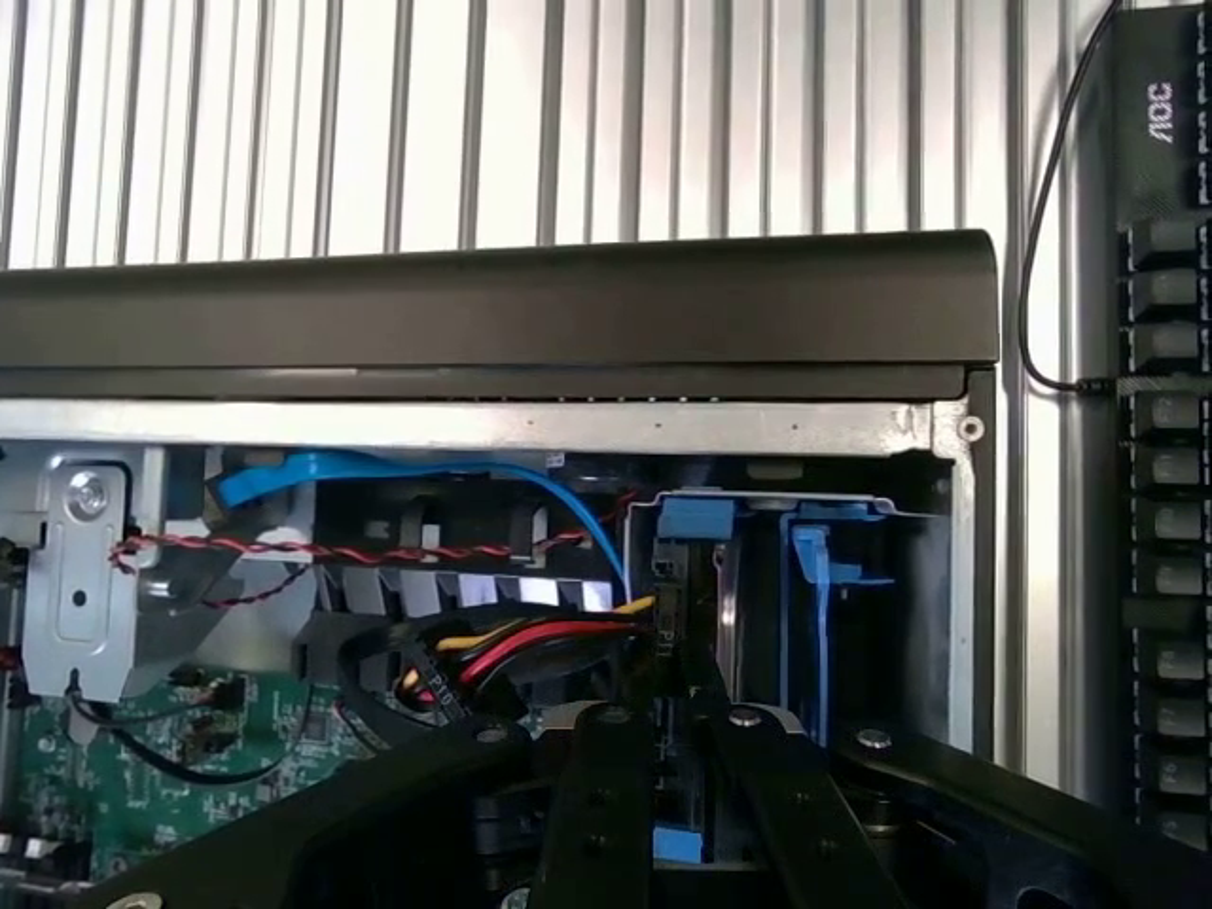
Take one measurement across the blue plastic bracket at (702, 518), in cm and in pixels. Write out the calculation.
Physical size ≈ 1.7 cm
Edge pixels: (658, 517), (734, 520)
Apparent size = √((734 − 658)² + (520 − 517)²) = 76 px
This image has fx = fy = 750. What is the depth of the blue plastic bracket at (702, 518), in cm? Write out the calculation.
Distance = focal length × physical size / apparent size = 750 × 1.7 / 76 = 16.8 cm
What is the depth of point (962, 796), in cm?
8.9
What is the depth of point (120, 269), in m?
0.196
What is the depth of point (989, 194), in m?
0.315
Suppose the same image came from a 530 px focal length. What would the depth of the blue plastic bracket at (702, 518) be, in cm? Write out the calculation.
Distance = focal length × physical size / apparent size = 530 × 1.7 / 76 = 11.9 cm
